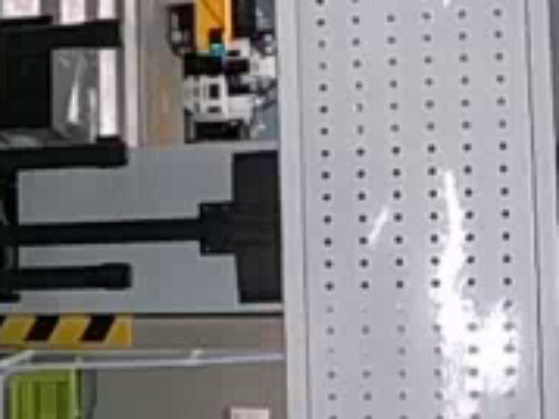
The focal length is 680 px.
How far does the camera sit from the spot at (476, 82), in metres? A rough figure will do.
0.51 metres
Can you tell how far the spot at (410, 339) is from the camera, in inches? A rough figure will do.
20 inches
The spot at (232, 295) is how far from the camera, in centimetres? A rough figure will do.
219 centimetres
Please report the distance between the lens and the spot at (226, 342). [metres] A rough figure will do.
2.15 metres
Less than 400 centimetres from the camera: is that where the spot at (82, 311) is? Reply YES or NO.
YES
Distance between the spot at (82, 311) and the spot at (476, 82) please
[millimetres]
1902 millimetres
